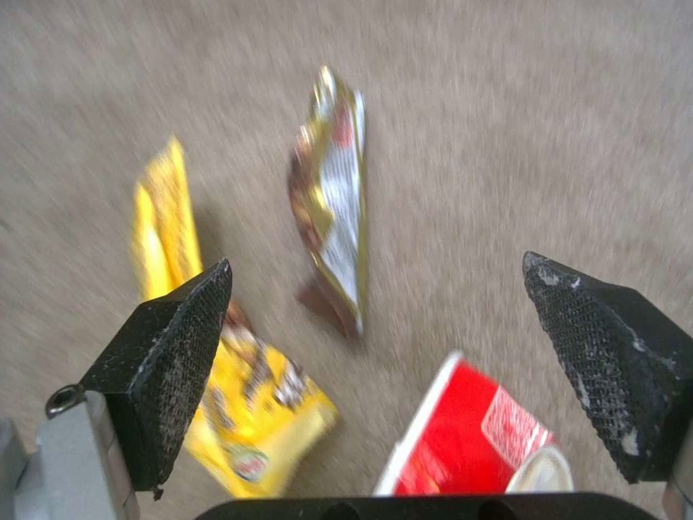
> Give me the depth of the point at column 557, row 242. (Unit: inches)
Roughly 10.6 in from the viewpoint.
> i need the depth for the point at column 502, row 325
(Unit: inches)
9.0 in from the camera.
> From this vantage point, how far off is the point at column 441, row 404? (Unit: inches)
About 7.2 in.
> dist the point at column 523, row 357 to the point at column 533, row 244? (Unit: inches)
Close to 3.2 in.
